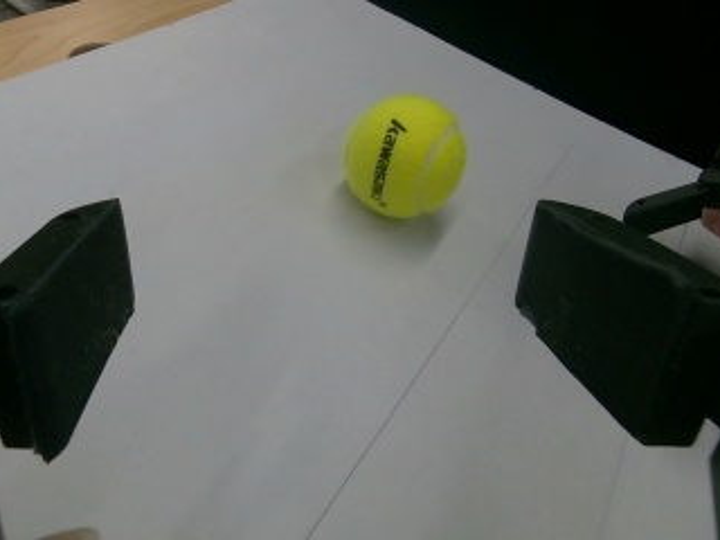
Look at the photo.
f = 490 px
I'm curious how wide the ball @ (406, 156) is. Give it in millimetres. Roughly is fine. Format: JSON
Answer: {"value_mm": 62}
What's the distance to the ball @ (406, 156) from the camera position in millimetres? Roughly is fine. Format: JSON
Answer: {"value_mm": 242}
